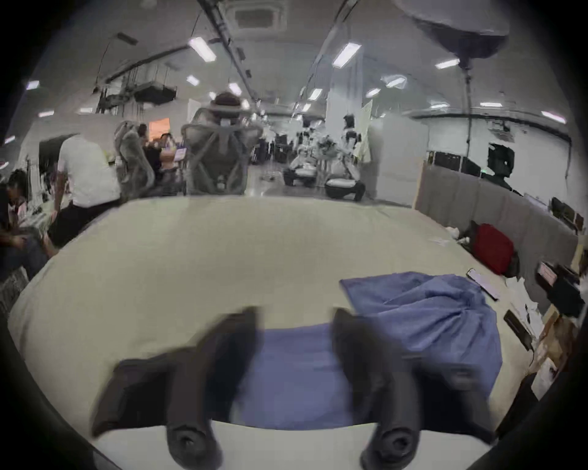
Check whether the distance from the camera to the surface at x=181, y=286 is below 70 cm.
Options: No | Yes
Yes

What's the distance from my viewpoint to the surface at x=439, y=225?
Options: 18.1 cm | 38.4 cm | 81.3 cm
81.3 cm

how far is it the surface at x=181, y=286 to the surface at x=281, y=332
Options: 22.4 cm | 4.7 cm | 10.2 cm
22.4 cm

